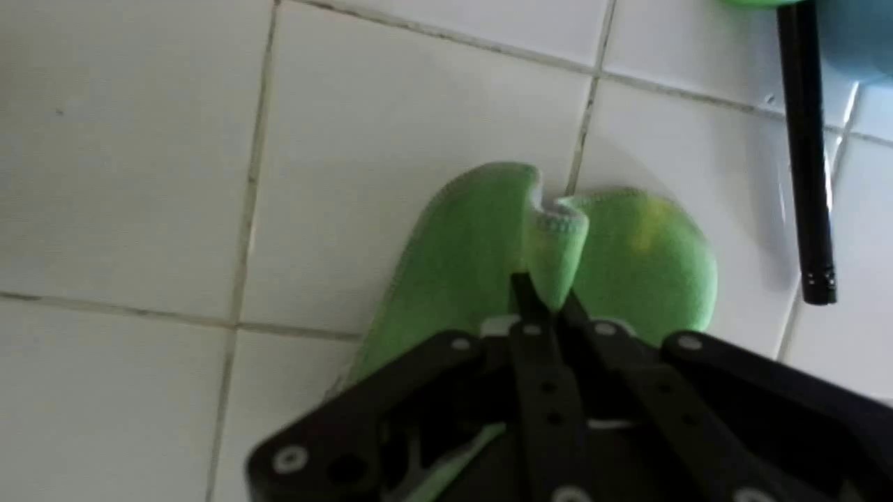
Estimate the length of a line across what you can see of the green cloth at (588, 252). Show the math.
Physical span ≈ 11.8 cm
Opposite edges: (394, 276), (704, 238)
Apparent span = √((704 − 394)² + (276 − 238)²) = 312 px
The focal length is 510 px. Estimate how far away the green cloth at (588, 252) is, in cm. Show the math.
Depth = focal length × physical span ÷ apparent span = 510 × 11.8 ÷ 312 = 19.3 cm
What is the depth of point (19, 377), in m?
0.172
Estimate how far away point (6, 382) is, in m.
0.172
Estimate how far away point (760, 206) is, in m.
0.207
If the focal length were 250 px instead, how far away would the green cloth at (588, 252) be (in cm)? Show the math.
Depth = focal length × physical span ÷ apparent span = 250 × 11.8 ÷ 312 = 9.5 cm
